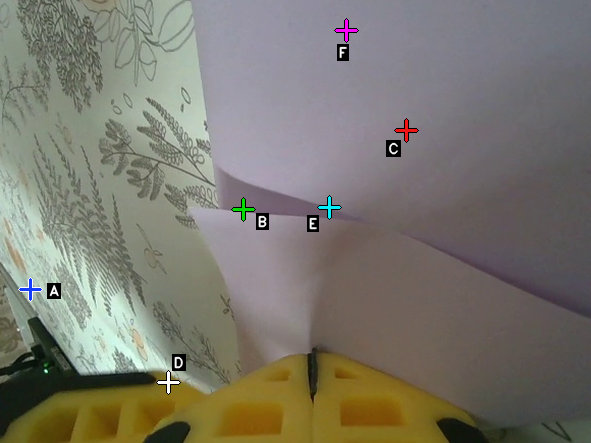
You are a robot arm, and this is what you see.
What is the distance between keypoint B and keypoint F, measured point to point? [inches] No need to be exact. 2 inches
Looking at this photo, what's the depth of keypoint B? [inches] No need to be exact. 4 inches
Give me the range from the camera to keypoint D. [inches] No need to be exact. 5 inches
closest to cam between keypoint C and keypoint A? keypoint C
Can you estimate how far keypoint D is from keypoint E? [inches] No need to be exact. 3 inches
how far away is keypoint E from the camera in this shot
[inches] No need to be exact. 3 inches
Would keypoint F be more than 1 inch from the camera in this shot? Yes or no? yes
